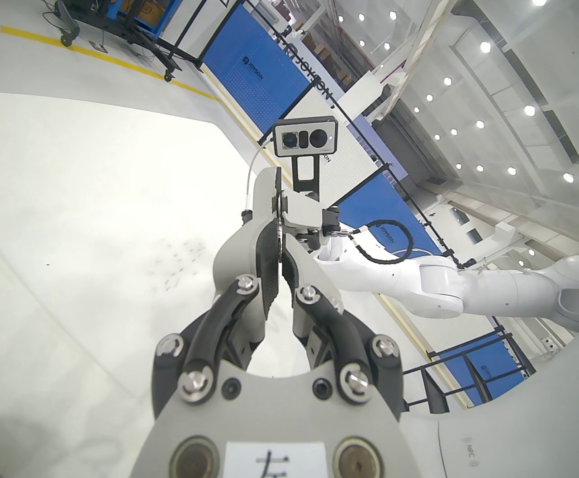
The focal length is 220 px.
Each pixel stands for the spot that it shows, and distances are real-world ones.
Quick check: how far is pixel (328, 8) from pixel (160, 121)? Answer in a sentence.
It comes to 22.3 feet.
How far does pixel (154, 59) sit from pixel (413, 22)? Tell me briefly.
About 15.2 feet apart.
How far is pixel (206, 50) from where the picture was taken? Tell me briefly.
About 9.7 feet from the camera.
